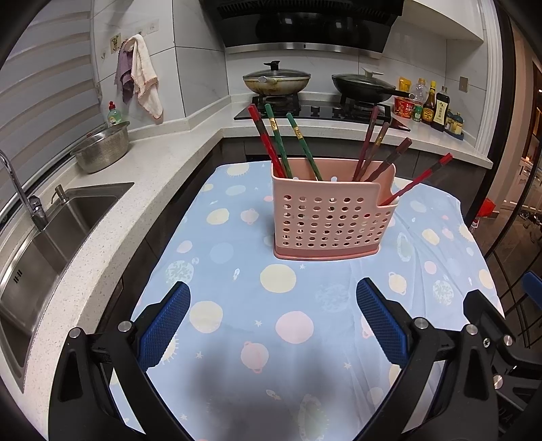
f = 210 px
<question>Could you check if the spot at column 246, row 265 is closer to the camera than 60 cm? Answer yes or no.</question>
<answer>Yes</answer>
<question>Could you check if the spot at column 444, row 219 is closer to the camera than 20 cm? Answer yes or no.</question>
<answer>No</answer>
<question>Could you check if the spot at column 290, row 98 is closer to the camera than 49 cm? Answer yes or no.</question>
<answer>No</answer>
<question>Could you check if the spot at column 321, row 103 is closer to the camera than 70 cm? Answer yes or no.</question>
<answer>No</answer>
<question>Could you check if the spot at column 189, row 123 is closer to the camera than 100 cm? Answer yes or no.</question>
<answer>Yes</answer>
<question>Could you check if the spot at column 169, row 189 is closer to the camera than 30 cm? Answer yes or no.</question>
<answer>No</answer>
